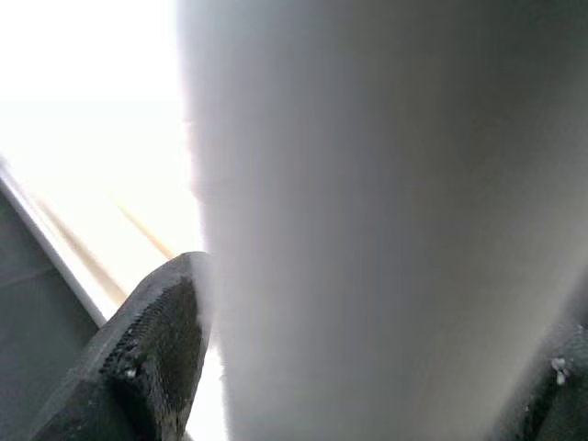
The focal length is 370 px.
Measured in 3D, the distance from the point at (x=514, y=421) to the point at (x=376, y=61) is 0.099 m.
Measured in 3D, the distance from the point at (x=188, y=386) to the point at (x=565, y=384) is 0.069 m.
Measured in 3D, the distance from the point at (x=118, y=344) to the point at (x=161, y=427) is 0.016 m.
